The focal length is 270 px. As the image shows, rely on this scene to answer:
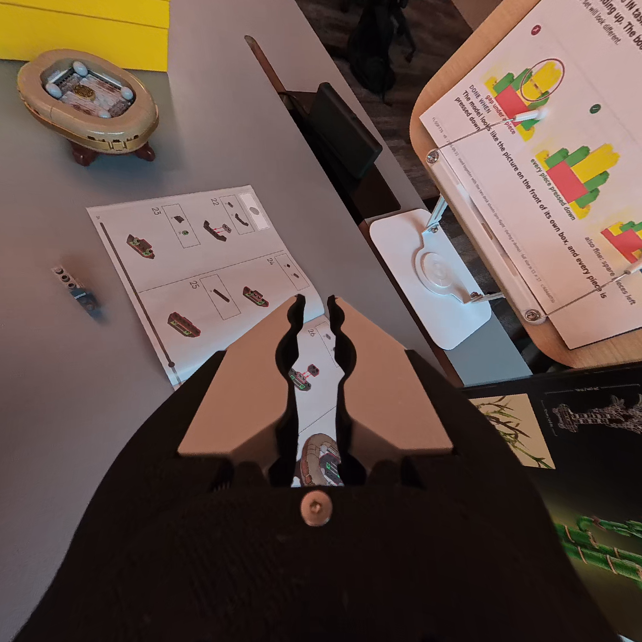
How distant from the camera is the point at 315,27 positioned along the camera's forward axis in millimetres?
1922

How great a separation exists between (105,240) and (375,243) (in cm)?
32.5

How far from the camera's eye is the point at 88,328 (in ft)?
0.758

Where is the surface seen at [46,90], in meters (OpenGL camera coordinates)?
(-0.238, 0.200, -0.234)

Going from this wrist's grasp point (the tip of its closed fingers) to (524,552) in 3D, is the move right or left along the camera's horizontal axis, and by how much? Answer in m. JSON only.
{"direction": "right", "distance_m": 0.038}

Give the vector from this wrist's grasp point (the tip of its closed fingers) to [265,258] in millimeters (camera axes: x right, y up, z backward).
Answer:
(-64, 62, -169)

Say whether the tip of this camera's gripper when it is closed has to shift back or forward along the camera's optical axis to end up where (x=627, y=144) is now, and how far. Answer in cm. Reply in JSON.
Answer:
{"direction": "forward", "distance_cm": 6.1}

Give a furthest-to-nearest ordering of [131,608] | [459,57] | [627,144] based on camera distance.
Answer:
[459,57]
[627,144]
[131,608]

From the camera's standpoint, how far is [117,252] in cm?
26.0

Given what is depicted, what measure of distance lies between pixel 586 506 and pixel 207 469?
1.001 ft

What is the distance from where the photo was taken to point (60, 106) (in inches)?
9.04

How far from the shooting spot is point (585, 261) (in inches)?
9.50

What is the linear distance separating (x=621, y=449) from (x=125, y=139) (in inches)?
19.09

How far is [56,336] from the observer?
0.724 feet

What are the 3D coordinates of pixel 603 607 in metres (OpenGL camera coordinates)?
(0.219, -0.222, -0.209)

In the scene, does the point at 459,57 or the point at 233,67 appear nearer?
the point at 459,57

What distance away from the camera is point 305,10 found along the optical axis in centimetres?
193.6

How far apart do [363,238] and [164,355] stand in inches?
11.90

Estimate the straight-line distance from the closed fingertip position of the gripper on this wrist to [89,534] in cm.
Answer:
12.3

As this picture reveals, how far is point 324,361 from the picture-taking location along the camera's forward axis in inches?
12.14

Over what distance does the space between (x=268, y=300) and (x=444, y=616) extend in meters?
0.278

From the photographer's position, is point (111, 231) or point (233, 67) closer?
point (111, 231)

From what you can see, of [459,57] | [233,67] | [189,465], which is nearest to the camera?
[189,465]

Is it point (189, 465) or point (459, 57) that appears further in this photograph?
point (459, 57)

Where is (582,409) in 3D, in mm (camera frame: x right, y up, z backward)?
(209, -71, -215)

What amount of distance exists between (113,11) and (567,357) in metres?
0.580

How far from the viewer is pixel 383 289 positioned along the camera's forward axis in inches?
15.13
